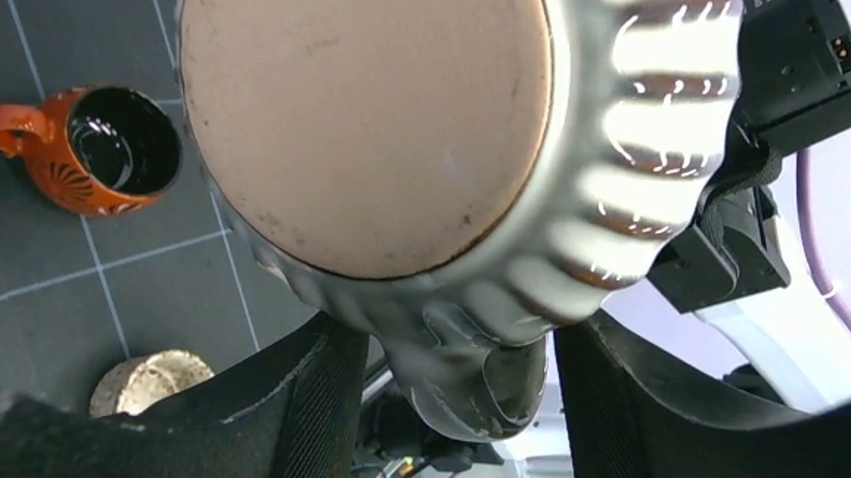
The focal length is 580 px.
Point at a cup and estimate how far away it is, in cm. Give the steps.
Pixel: (99, 149)
Opposite edges: (87, 87), (95, 215)
Apparent size = √((95 − 87)² + (215 − 87)²) = 128 px
True size ≈ 7.6 cm
Depth = focal length × true size / apparent size = 580 × 7.6 / 128 = 34.4 cm
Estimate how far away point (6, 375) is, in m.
0.327
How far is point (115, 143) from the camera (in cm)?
37.9
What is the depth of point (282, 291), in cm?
52.1
